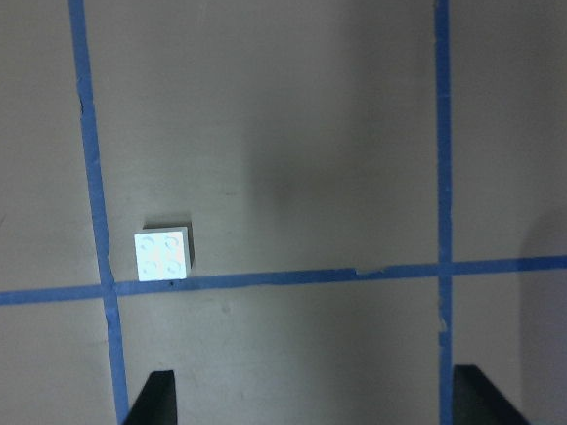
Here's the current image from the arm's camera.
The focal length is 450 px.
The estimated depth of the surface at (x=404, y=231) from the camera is 32.4cm.
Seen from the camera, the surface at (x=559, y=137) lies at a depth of 31.8cm.
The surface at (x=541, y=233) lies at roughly 32.7cm from the camera.
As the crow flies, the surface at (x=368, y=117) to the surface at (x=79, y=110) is 19.5cm.
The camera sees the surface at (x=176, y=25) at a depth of 29.9cm.
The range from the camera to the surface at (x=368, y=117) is 31.1cm.
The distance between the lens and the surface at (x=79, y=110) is 30.3cm.
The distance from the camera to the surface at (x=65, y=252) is 31.7cm.
